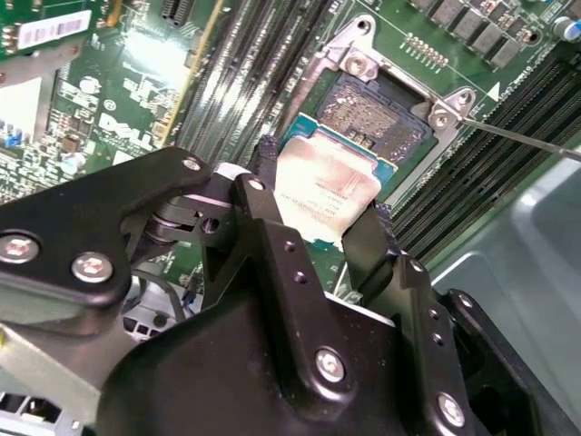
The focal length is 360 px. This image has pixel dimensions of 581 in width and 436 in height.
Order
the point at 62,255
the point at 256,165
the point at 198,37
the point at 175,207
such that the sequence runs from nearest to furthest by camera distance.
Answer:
1. the point at 62,255
2. the point at 175,207
3. the point at 256,165
4. the point at 198,37

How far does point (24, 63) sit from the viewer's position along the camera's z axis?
0.354 feet

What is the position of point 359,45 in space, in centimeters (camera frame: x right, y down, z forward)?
(2.9, -7.0, 14.7)

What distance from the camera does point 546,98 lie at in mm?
157

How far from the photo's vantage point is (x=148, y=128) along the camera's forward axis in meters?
0.176

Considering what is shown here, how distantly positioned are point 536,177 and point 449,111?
0.212 feet

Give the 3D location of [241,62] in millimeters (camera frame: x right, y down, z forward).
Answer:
(-20, -66, 153)

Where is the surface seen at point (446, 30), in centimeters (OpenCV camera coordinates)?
(6.4, -7.5, 14.4)

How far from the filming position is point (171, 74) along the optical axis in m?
0.161

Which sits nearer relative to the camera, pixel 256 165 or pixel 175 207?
pixel 175 207

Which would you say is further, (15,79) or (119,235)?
(15,79)

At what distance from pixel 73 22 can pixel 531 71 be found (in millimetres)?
177

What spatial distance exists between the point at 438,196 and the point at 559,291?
0.068m

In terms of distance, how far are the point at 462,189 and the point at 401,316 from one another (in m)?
0.119

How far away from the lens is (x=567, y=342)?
0.141 metres

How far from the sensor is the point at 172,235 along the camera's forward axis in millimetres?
101

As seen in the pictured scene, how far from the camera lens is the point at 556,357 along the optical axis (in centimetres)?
14.2

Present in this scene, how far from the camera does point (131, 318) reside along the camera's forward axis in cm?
27.6

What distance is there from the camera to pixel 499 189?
186 millimetres

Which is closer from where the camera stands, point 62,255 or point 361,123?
point 62,255

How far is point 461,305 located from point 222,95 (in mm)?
127

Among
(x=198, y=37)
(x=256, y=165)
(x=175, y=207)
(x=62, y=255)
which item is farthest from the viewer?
(x=198, y=37)

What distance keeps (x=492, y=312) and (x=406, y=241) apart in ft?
0.185
